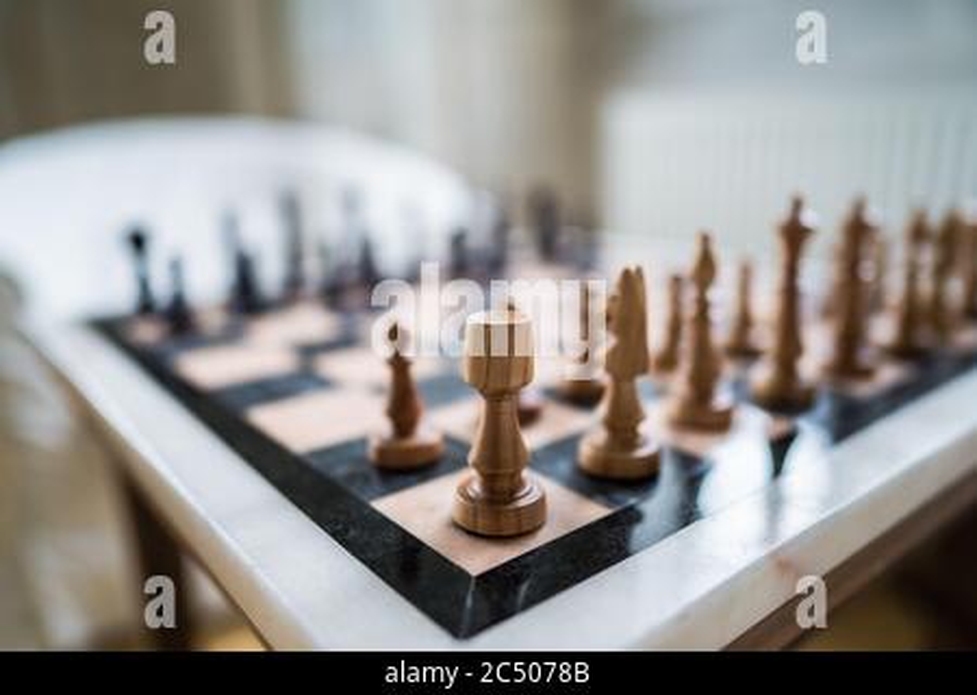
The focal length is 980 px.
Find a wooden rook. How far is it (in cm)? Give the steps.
Position in the image: (498, 431)
Edge pixels: (498, 311), (500, 535)
Apparent span = sqrt((500 - 498)^2 + (535 - 311)^2) = 224 px
Real span ≈ 6.1 cm
Depth = focal length * real span / apparent span = 980 * 6.1 / 224 = 26.7 cm
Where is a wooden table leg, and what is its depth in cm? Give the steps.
Position in the image: (159, 565)
Edge pixels: (124, 474), (181, 648)
Apparent span = sqrt((181 - 124)^2 + (648 - 474)^2) = 183 px
Real span ≈ 8.2 cm
Depth = focal length * real span / apparent span = 980 * 8.2 / 183 = 43.9 cm
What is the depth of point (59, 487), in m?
0.494
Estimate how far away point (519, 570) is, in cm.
25.3
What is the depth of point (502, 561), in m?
0.256
